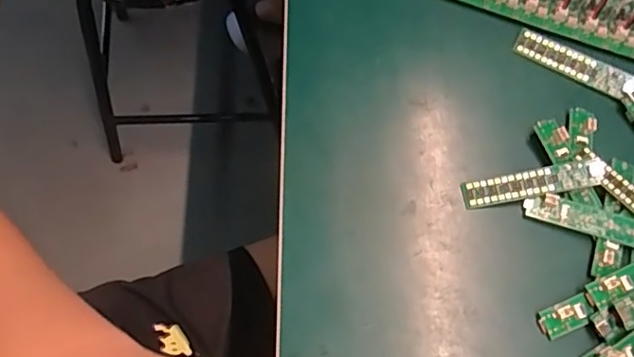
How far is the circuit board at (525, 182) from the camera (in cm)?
34.7
